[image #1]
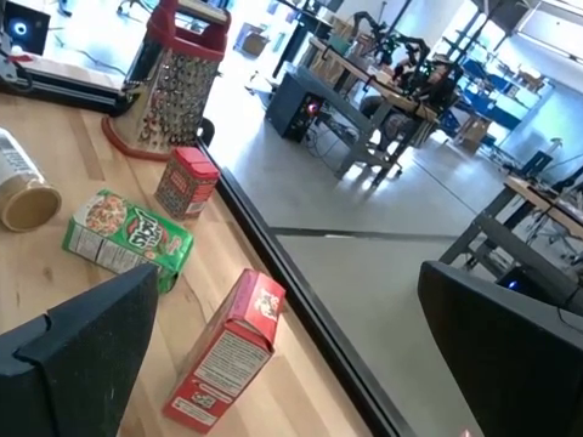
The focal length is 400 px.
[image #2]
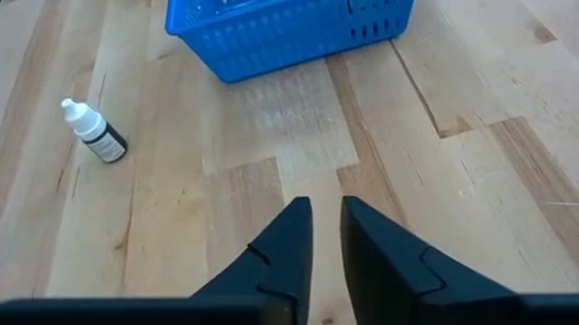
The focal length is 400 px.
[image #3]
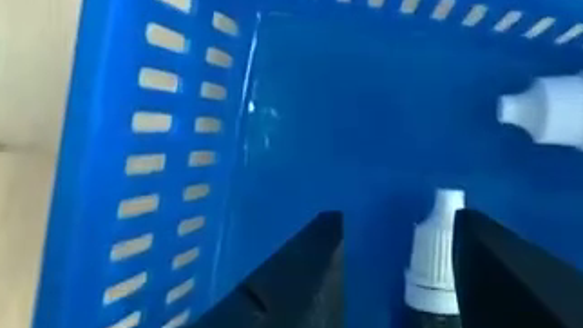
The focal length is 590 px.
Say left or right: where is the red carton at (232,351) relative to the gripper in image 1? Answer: left
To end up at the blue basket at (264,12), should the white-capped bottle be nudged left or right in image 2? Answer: right
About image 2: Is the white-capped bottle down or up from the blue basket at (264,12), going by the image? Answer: down
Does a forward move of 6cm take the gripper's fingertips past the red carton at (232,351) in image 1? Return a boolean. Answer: false
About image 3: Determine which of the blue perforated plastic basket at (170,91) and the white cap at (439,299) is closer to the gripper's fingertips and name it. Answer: the white cap
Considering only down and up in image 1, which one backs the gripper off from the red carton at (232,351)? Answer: up
